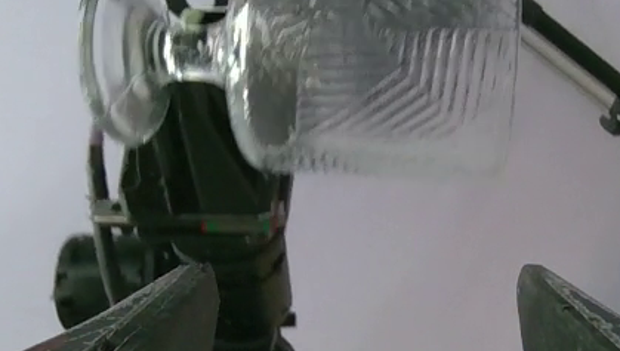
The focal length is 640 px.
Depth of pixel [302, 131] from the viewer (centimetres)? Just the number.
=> 16.4
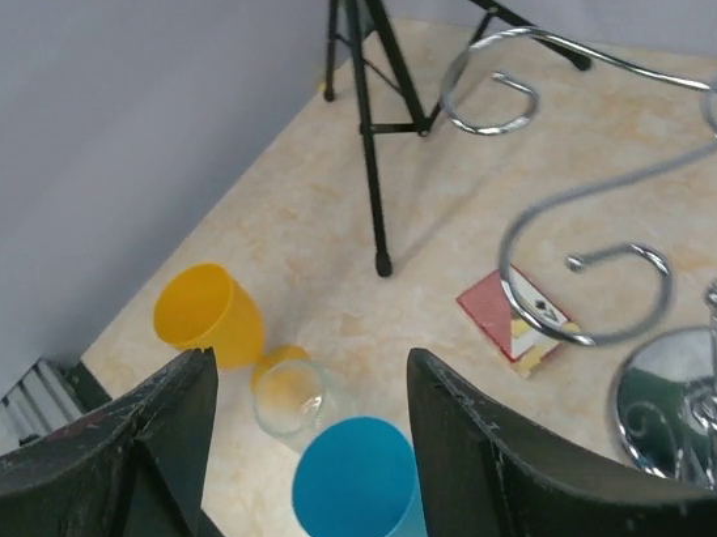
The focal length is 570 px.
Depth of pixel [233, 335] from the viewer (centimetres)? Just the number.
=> 48.0
